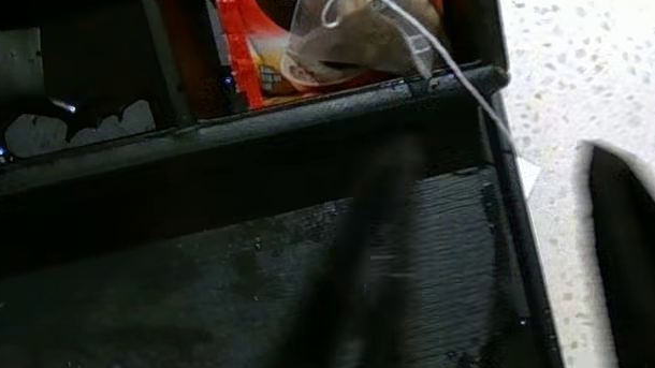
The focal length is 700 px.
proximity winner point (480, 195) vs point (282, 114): point (282, 114)
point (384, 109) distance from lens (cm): 18
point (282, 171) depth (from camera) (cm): 23
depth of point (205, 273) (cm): 24
